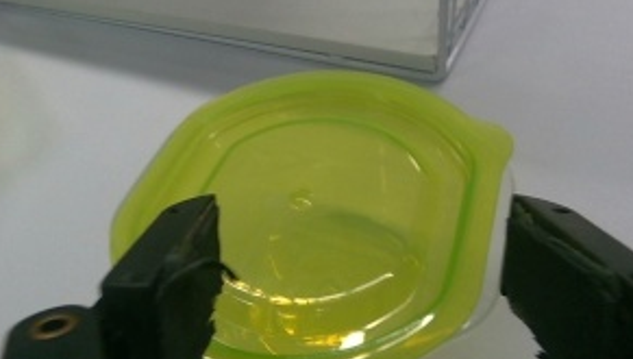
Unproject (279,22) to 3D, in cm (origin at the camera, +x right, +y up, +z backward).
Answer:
(-2.1, 9.0, -27.7)

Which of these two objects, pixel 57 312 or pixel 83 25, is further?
pixel 83 25

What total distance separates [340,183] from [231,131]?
0.050m

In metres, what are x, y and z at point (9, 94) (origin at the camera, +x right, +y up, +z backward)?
(-0.198, 0.055, -0.308)

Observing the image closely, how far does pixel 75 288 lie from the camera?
0.664 ft

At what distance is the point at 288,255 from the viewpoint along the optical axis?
0.563ft

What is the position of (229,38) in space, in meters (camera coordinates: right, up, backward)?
(-0.053, 0.086, -0.292)

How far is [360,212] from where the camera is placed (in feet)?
0.588

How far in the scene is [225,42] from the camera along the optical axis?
0.295 m

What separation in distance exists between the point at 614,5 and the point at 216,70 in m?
0.226

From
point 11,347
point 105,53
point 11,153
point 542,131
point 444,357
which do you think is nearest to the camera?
point 11,347

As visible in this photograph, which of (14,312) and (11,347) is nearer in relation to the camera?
(11,347)

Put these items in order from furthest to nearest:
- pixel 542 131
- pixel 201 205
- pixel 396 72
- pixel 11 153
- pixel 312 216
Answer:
pixel 11 153 → pixel 396 72 → pixel 542 131 → pixel 312 216 → pixel 201 205

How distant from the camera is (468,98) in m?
0.232

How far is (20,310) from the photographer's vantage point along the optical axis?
200 millimetres

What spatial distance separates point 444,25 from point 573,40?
80 mm

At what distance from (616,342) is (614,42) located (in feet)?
0.740

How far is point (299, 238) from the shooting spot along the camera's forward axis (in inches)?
6.90

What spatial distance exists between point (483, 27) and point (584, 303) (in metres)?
0.226

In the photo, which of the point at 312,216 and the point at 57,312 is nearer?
the point at 57,312

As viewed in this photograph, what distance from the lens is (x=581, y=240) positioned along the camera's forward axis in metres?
0.078

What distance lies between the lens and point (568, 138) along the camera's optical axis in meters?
0.207

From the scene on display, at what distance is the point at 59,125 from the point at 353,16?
0.181m
